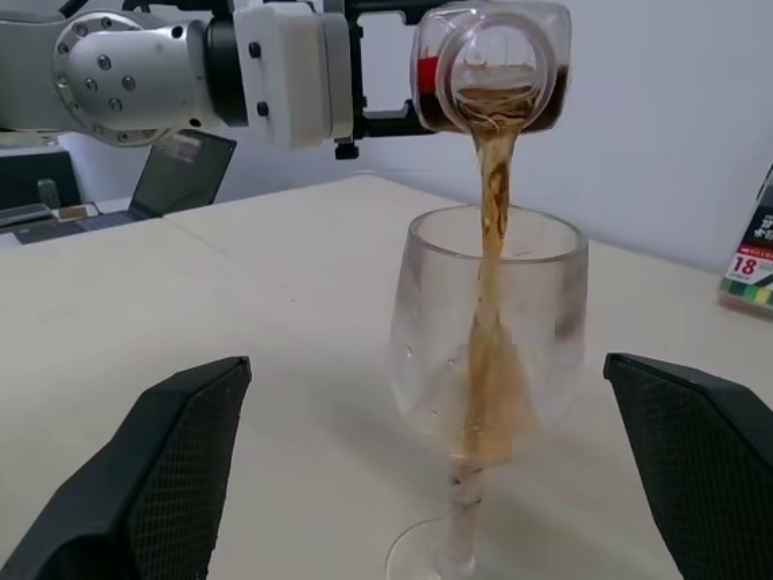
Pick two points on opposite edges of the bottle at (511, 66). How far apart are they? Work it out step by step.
Actual span ≈ 5.1 cm
Edge pixels: (411, 65), (568, 67)
Span in the image = √((568 - 411)² + (67 - 65)²) = 157 px
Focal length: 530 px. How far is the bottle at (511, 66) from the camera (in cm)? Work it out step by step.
Depth = focal length × actual span / span in the image = 530 × 5.1 / 157 = 17.2 cm
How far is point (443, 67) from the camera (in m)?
0.17
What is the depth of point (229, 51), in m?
0.22
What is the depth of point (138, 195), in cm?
119.1
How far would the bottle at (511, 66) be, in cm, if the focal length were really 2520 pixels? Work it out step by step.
Depth = focal length × actual span / span in the image = 2520 × 5.1 / 157 = 81.9 cm
